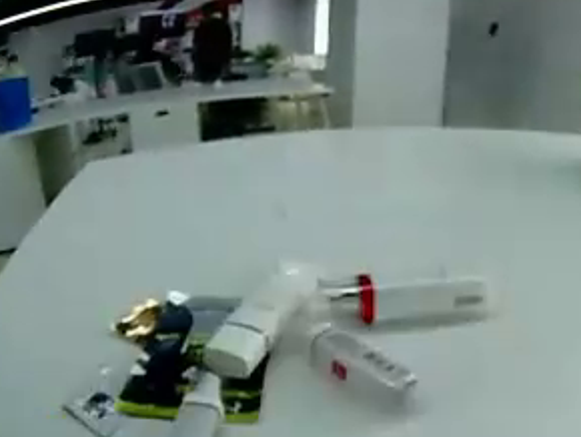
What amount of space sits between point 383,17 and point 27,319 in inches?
108.11

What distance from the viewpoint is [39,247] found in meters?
0.579

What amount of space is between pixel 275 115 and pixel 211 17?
1.556 m

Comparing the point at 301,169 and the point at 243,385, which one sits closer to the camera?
the point at 243,385

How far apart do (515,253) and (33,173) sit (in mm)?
2716

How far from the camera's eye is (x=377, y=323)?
373 millimetres

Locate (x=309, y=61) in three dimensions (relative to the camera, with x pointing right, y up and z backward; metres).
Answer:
(0.167, 1.812, -4.662)

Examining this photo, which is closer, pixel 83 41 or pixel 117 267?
pixel 117 267

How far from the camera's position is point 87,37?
4.549 metres

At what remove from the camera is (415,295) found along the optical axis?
14.24 inches

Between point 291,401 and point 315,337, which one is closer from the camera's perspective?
point 291,401

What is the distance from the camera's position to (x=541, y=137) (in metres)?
1.214

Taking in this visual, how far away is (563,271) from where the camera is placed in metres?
0.431

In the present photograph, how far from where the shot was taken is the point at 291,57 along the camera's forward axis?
192.22 inches

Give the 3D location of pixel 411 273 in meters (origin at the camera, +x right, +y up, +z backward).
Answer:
(0.132, -0.060, -0.449)

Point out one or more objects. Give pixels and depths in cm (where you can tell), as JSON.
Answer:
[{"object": "red band", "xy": [367, 299]}, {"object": "white table", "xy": [523, 379], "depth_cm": 28.3}, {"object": "skincare products", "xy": [263, 349], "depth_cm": 32.0}]

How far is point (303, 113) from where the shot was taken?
333.6 cm

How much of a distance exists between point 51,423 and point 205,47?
417.8 cm
